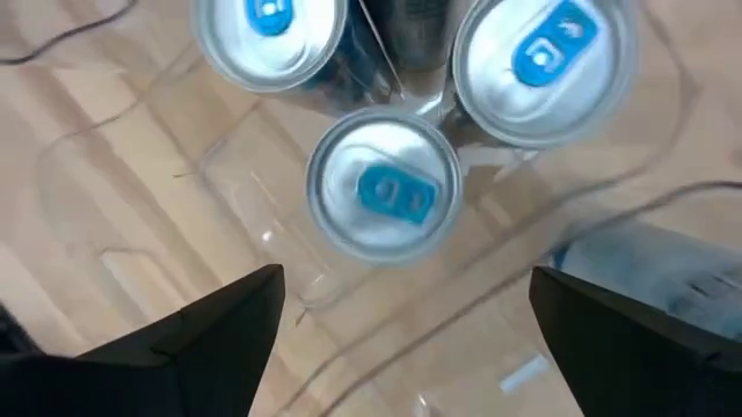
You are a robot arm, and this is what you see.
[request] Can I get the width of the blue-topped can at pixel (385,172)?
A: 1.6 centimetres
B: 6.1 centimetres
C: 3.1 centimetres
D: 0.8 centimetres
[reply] B: 6.1 centimetres
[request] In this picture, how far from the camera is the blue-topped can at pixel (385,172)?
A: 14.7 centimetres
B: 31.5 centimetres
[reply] A: 14.7 centimetres
